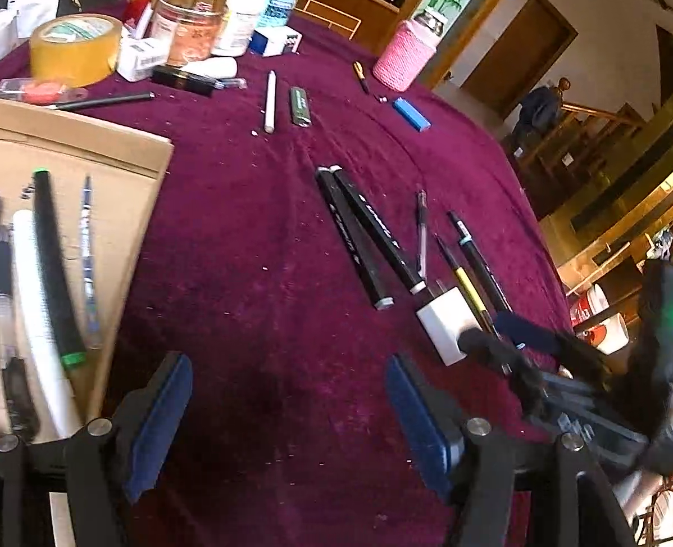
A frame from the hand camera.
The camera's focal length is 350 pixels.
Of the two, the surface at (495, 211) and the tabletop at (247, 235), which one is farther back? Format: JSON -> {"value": "surface at (495, 211)"}
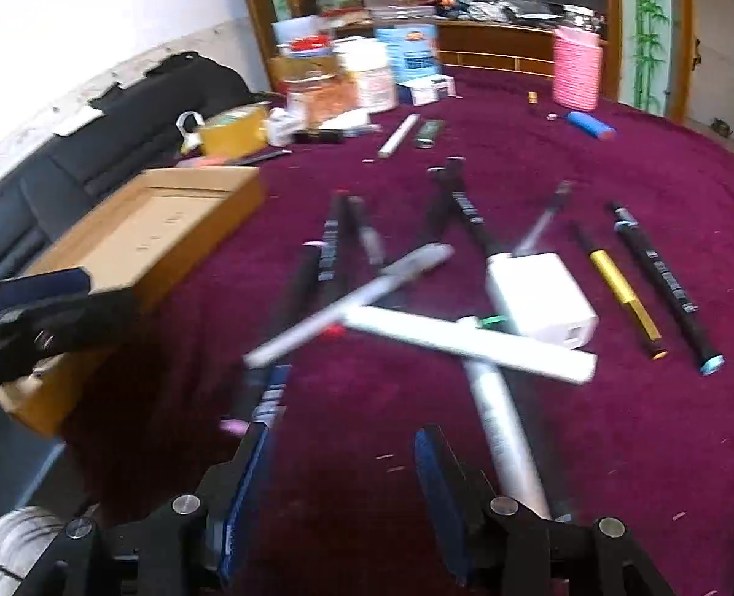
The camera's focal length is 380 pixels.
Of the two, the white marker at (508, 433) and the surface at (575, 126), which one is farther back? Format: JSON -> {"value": "surface at (575, 126)"}
